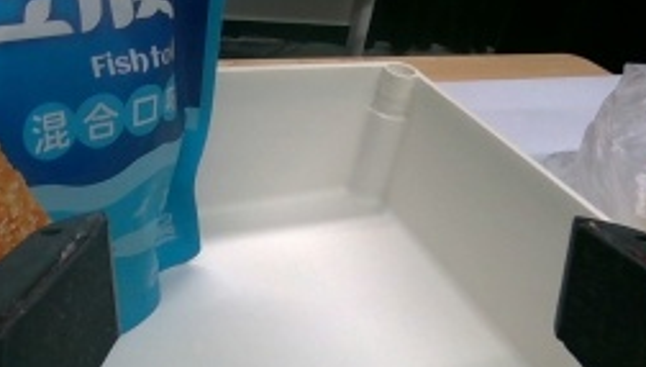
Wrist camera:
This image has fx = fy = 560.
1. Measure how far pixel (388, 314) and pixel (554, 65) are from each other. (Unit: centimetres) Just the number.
49.7
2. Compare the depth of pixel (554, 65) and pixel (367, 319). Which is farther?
pixel (554, 65)
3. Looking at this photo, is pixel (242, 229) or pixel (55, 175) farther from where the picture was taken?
pixel (242, 229)
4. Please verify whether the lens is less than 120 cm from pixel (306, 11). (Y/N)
N.
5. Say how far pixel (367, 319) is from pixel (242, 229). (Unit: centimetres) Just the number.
8.2
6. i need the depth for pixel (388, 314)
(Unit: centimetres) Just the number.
26.5
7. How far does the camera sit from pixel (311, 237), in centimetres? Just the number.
30.1
